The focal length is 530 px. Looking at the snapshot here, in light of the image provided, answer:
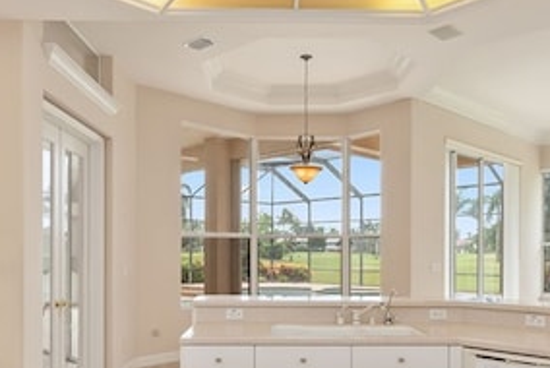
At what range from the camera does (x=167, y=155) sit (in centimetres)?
614

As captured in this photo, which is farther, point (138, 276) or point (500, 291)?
point (500, 291)

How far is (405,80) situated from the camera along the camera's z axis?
230 inches

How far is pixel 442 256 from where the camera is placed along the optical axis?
6.65 meters

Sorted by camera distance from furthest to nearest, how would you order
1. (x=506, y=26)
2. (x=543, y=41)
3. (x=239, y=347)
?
(x=543, y=41) → (x=506, y=26) → (x=239, y=347)

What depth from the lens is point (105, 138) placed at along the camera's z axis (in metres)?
5.21

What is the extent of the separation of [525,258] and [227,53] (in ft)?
20.3

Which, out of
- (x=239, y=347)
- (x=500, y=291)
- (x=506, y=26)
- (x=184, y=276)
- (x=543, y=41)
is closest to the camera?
(x=239, y=347)

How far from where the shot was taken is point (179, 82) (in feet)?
19.2

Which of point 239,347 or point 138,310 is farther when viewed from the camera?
point 138,310

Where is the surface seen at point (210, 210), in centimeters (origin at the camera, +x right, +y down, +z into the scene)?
(-83, 36, 670)

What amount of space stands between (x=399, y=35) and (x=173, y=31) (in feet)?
5.94

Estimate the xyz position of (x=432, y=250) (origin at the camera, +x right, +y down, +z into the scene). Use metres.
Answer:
(1.95, 0.86, 6.49)

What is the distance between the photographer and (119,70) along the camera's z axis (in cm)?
544

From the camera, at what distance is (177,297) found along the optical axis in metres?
6.08

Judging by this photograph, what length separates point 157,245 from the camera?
19.6ft

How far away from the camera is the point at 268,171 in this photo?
7.06 meters

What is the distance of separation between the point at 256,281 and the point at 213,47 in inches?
127

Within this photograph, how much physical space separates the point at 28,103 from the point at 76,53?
3.87ft

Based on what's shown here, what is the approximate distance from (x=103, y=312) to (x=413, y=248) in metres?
3.59

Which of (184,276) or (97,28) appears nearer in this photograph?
(97,28)

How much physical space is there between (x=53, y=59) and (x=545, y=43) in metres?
4.42

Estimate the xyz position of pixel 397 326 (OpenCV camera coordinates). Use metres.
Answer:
(0.79, 0.93, 3.31)
